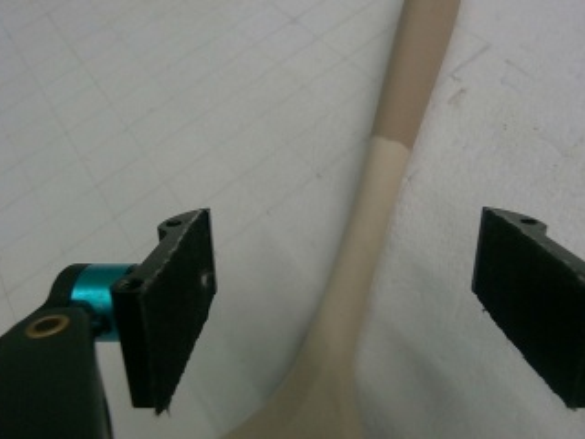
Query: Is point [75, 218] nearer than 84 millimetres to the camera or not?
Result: No
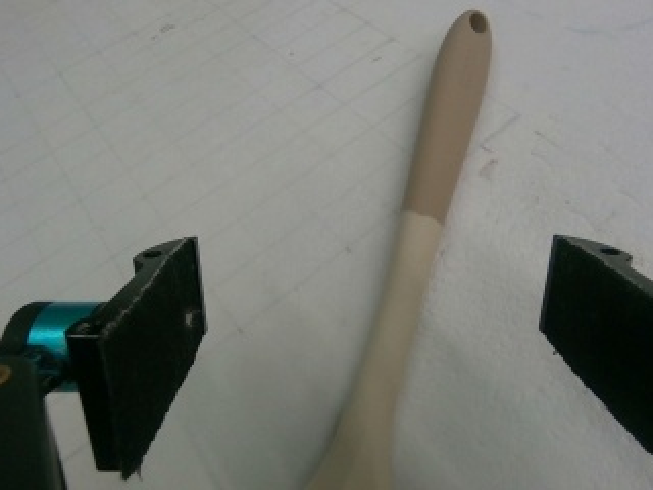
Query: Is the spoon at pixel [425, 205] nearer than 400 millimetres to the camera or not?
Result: Yes
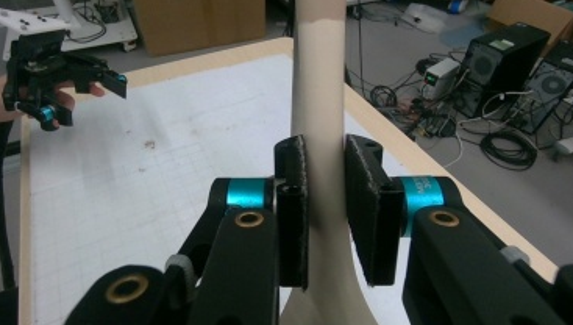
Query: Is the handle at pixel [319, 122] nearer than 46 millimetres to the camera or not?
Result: No
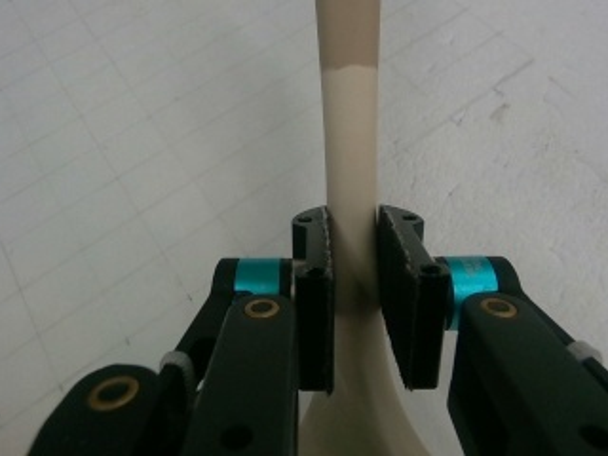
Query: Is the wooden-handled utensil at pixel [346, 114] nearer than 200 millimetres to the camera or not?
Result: Yes
